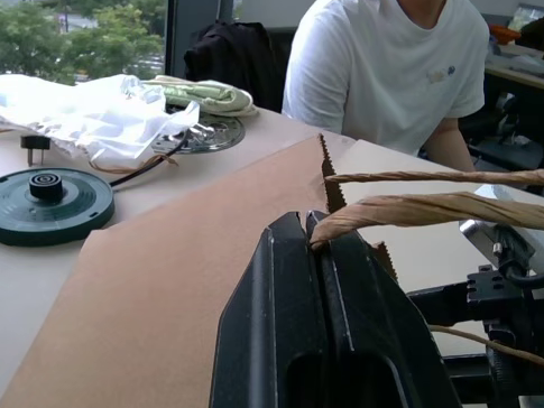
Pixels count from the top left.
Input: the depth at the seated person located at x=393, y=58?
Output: approximately 84.7 centimetres
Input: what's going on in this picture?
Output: A black gripper is at the twisted handle of a brown paper bag lying on a table, with a person in a white t-shirt across from it and assorted items off to the left.
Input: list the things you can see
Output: A black gripper, a brown paper bag with twisted handles, a dark green disc with a black knob, a white crumpled plastic bag, a folded pale green cloth, a metal disc, and a person in a white t-shirt at a table.
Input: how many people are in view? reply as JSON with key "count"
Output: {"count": 1}
